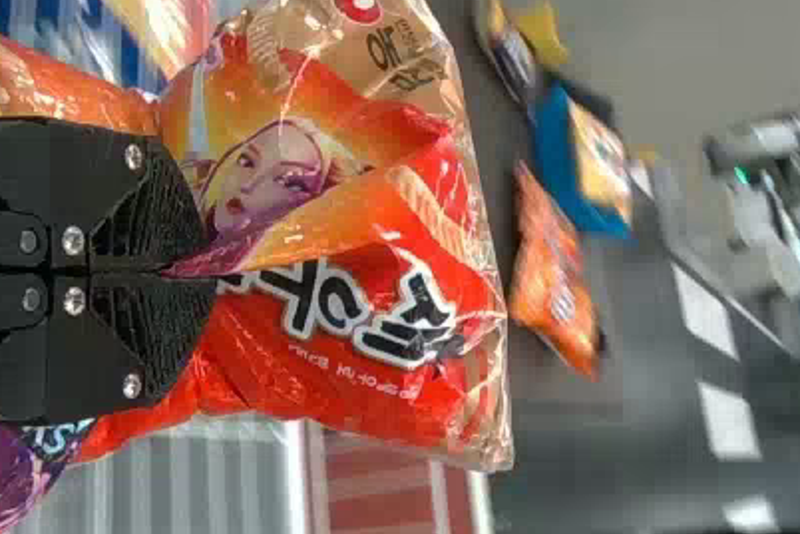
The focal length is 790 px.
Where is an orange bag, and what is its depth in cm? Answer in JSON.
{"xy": [550, 299], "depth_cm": 123.3}
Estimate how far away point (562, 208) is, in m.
1.438
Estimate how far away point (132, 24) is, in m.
0.459
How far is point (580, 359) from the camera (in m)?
1.312
